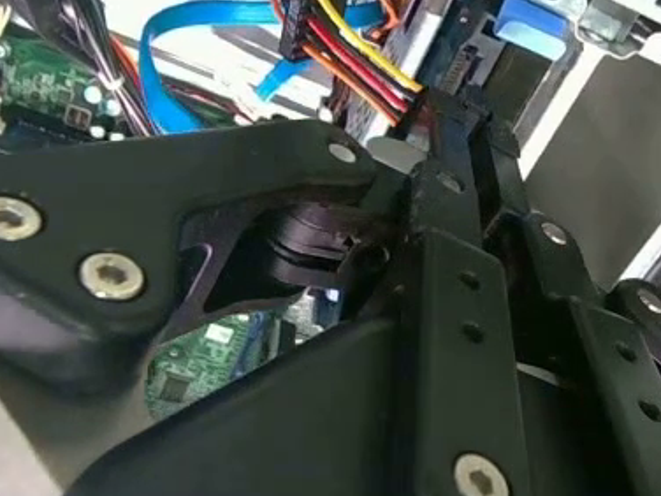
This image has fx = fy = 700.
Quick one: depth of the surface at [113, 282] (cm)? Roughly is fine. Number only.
7

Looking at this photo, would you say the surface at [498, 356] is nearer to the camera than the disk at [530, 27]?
yes

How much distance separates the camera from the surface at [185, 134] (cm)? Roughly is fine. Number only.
10

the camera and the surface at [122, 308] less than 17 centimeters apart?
yes

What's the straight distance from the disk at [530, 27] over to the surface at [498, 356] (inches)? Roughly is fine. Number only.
4

